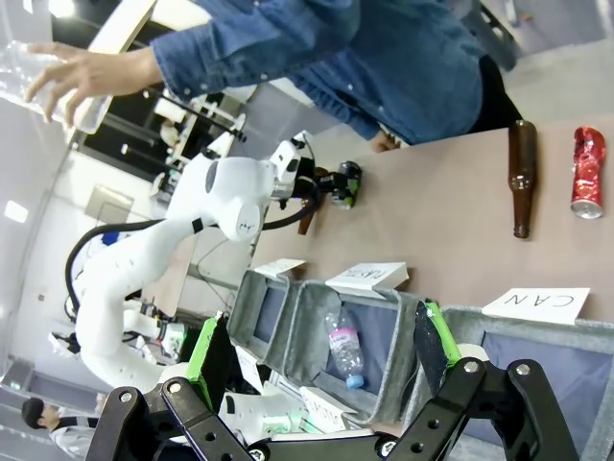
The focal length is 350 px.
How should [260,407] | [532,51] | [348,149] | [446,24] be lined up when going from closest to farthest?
[446,24], [260,407], [532,51], [348,149]

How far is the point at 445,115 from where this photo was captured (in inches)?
26.50

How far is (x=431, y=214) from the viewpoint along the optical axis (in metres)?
0.644

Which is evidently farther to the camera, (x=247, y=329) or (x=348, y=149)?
(x=348, y=149)

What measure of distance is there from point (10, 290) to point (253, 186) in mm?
5128

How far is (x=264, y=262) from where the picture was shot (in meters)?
1.121

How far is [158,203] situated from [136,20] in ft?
10.000

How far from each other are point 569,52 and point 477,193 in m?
1.576

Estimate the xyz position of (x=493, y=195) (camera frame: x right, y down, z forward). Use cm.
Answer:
(32.0, -7.4, 54.1)

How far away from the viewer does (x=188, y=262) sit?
5.972ft

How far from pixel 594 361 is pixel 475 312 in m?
0.185

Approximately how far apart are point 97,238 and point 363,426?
5.470 meters

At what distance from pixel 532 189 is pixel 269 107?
4.294m

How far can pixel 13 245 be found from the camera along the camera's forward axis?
3534mm

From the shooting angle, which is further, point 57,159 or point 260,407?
point 57,159

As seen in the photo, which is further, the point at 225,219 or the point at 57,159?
the point at 57,159

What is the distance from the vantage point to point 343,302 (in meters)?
0.723

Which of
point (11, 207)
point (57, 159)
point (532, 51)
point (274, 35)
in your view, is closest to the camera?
point (274, 35)

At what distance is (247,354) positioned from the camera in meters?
0.821

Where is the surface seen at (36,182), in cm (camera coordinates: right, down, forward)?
(-382.6, -78.2, 385.1)

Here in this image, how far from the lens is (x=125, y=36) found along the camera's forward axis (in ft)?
13.455

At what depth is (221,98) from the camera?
4.625 m

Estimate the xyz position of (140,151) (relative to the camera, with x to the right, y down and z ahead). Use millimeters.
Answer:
(-2853, -1485, 5389)
